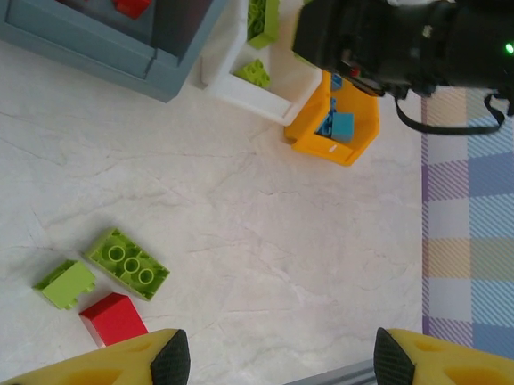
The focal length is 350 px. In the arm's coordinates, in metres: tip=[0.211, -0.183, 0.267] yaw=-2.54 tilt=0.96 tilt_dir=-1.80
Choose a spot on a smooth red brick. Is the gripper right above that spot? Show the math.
Smooth red brick: pixel (110, 316)
Spot straight below the gripper: (52, 296)
Gap right in the picture ≈ 0.041 m
Gap up in the picture ≈ -0.018 m
Picture right, in the arm's axes = (cos(yaw), sin(yaw)) = (cos(-2.54), sin(-2.54)) = (-0.824, -0.566)
Picture up, in the arm's axes = (-sin(yaw), cos(yaw)) = (0.566, -0.824)
Move = gap right × picture right + gap up × picture up = 0.041 × (-0.824, -0.566) + (-0.018) × (0.566, -0.824) = (-0.044, -0.008) m
Goal = tip + move = (0.211, -0.183) + (-0.044, -0.008) = (0.167, -0.191) m
Length of the move = √((-0.044)² + (-0.008)²) = 0.045 m
Lined up (within 0.02 m)? 0.045 ≥ 0.02, so no
